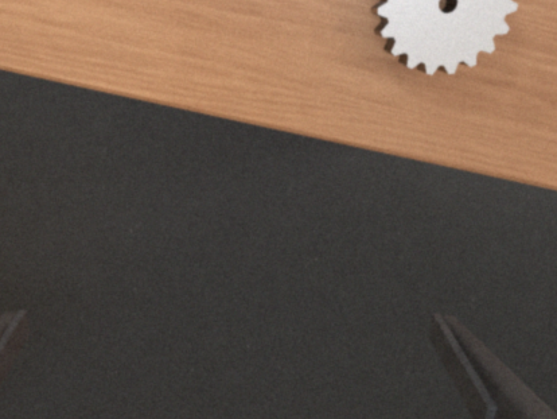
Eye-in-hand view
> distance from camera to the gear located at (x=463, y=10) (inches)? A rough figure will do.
About 9 in.
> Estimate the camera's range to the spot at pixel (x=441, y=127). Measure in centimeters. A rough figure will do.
The spot at pixel (x=441, y=127) sits about 25 cm away.
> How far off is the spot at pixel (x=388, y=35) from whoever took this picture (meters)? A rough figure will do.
Its depth is about 0.22 m.
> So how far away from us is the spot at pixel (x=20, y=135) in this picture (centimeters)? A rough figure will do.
Close to 117 cm.
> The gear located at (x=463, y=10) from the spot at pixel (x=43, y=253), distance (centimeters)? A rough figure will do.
roughly 121 cm
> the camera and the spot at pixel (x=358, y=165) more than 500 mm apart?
Yes
